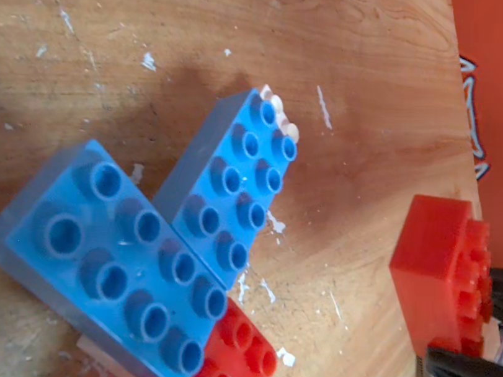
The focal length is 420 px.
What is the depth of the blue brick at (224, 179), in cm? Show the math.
Real size ≈ 3.3 cm
Edges: (185, 153), (268, 208)
Size in the image = √((268 − 185)² + (208 − 153)²) = 100 px
Distance from the camera = focal length × real size / size in the image = 420 × 3.3 / 100 = 13.9 cm
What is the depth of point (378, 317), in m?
0.29
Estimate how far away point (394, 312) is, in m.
0.31
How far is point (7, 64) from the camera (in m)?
0.13
